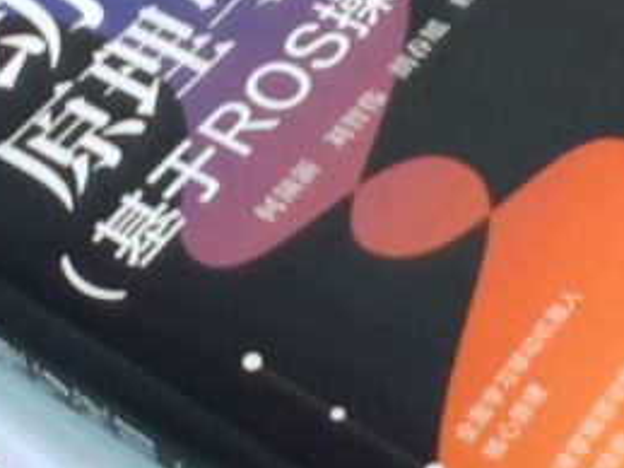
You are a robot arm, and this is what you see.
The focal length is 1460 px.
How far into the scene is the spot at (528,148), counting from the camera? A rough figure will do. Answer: Approximately 26 centimetres.
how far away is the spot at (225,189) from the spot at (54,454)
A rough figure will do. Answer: Approximately 6 centimetres.
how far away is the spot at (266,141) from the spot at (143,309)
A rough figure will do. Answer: Approximately 4 centimetres.
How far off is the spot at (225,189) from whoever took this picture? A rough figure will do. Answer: Approximately 26 centimetres.
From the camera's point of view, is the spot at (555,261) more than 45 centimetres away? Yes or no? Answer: No.
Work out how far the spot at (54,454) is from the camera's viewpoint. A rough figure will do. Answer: Approximately 28 centimetres.
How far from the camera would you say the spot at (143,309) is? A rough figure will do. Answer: Approximately 25 centimetres.
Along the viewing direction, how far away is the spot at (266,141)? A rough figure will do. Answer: Approximately 27 centimetres.
